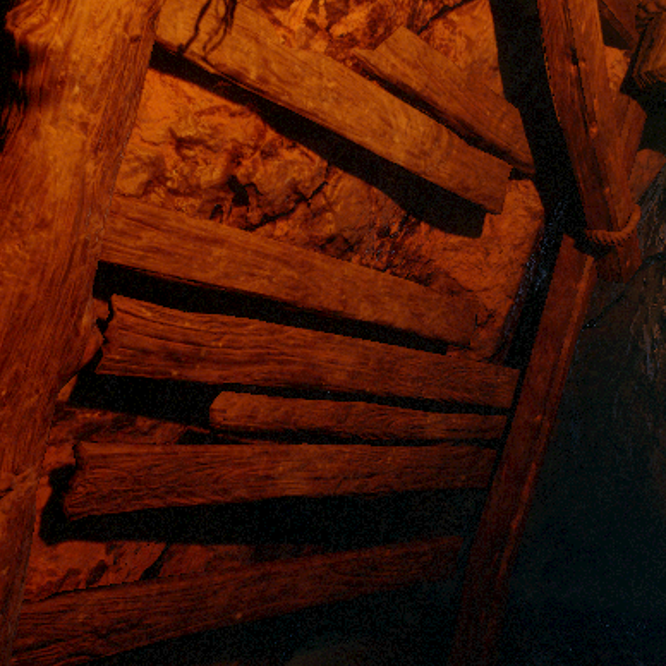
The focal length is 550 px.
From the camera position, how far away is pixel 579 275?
295 centimetres

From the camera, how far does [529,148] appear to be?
284cm

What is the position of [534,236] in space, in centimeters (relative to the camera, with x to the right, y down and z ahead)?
(116, -56, 314)

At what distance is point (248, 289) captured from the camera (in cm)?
200

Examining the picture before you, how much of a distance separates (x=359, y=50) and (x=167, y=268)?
44.0 inches

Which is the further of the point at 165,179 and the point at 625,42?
the point at 625,42

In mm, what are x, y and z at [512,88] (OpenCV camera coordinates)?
(918, -1256, 2769)

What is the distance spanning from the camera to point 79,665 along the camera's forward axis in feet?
6.34

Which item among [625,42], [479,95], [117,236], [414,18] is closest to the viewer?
[117,236]

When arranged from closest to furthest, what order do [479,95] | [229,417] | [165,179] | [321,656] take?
1. [165,179]
2. [229,417]
3. [479,95]
4. [321,656]

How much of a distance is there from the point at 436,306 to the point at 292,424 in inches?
36.0

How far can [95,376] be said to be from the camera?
1.95 meters

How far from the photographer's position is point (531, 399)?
10.0ft

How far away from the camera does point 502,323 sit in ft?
11.0

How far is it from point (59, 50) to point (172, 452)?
1.31 m

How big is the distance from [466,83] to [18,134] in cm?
193

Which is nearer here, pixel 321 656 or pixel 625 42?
pixel 625 42

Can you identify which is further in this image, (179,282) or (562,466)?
(562,466)

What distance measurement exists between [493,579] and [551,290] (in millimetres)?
1624

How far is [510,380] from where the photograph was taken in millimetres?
3196

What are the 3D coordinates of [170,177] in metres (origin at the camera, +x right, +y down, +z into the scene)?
(-0.57, -0.55, 1.93)

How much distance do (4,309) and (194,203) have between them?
37.0 inches

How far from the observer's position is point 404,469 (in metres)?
2.77
